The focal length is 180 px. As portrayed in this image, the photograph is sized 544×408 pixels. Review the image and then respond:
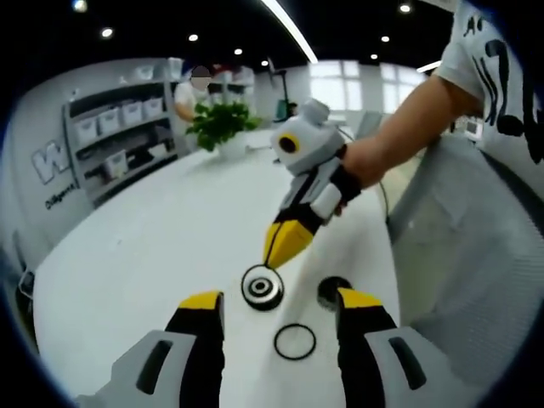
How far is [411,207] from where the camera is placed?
0.25 metres

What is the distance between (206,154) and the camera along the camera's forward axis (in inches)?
44.90

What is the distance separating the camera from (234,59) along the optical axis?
3105 millimetres

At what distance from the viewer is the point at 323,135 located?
18.1 centimetres

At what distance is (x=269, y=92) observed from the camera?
3.93 m

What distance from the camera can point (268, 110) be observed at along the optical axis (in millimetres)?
4177

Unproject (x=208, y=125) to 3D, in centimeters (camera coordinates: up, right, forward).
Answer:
(36.7, -29.9, 69.6)

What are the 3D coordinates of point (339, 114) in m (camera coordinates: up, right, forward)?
(2.380, 1.591, 3.916)

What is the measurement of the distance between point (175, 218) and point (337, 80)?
4.82m

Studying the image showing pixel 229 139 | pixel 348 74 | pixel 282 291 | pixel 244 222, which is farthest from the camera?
pixel 348 74

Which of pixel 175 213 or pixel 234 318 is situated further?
pixel 175 213

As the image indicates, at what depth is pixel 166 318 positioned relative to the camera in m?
0.17

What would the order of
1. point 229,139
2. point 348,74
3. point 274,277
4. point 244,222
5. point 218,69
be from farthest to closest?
point 348,74
point 218,69
point 229,139
point 244,222
point 274,277

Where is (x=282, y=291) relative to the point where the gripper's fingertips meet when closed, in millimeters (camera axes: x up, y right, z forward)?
(-45, 4, 91)

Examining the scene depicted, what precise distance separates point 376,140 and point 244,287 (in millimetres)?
255

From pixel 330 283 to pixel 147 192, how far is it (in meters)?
0.78

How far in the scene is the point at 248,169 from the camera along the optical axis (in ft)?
2.19

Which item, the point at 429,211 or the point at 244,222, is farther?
the point at 244,222

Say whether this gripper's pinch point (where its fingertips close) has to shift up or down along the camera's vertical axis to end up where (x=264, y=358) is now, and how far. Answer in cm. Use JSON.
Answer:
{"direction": "down", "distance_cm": 9.2}

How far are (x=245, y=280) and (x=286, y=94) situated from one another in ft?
7.08

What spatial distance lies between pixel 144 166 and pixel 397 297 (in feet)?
8.03

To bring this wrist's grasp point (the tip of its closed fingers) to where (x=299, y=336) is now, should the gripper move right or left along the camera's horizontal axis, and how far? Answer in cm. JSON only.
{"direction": "right", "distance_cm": 2.1}

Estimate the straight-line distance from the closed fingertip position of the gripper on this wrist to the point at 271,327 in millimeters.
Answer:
90

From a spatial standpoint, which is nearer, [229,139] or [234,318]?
[234,318]

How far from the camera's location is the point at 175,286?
0.736 feet

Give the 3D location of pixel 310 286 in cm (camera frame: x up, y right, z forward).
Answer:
(-9.8, 4.3, 21.1)

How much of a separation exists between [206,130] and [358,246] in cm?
74.8
